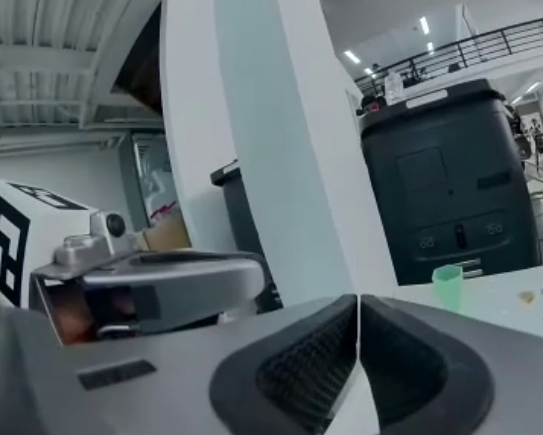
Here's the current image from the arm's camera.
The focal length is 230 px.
point 402,265 depth value = 713mm
depth reading for point 411,116 = 570mm
depth of point 514,12 = 1879mm
depth gap point 388,117 vs point 368,289 = 117mm
viewer distance to point 273,227 = 504mm
viewer distance to point 221,60 = 507mm
